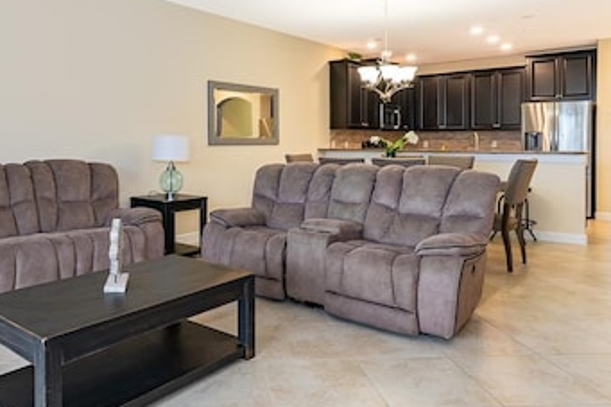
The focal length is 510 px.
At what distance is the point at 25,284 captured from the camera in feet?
10.6

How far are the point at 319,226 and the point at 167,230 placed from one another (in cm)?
174

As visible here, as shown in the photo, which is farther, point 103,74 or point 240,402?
point 103,74

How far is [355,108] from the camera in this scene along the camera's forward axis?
8.50 m

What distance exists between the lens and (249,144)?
6726 mm

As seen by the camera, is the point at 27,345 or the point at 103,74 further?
the point at 103,74

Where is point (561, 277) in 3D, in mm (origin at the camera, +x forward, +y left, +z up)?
(4986, -2179, -597)

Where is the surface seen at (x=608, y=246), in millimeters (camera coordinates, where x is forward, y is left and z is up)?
(6514, -3355, -426)

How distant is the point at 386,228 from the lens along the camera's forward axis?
13.0ft

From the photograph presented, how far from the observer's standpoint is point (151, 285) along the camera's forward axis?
8.44ft

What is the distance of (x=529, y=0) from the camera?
570cm

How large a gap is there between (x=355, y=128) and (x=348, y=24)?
7.29 feet

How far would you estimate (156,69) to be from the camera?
17.3 feet

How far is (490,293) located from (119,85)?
3.84 m

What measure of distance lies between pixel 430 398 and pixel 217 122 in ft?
14.3

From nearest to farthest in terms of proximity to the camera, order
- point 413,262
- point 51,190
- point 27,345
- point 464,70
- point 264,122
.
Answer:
point 27,345, point 413,262, point 51,190, point 264,122, point 464,70

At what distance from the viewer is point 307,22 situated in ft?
21.3

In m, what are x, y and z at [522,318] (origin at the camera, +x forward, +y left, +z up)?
(3.81, -1.40, -0.73)

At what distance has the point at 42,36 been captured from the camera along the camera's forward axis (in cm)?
414

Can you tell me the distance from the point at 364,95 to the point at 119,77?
15.7 ft

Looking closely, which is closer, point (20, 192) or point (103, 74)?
point (20, 192)

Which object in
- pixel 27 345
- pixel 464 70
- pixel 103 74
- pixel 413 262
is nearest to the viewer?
pixel 27 345

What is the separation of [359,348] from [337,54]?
6354mm
